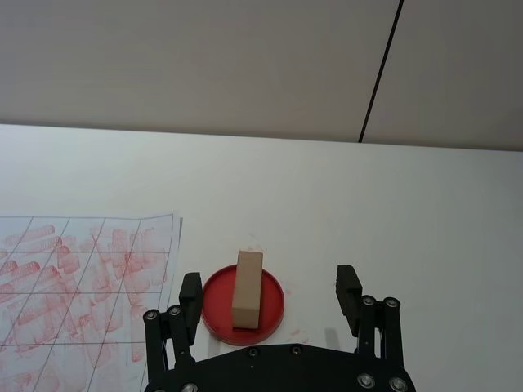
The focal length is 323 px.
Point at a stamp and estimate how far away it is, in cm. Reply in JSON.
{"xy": [246, 287], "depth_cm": 22.2}
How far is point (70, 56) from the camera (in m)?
0.34
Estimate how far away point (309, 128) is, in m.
0.40
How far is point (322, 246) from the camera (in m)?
0.30
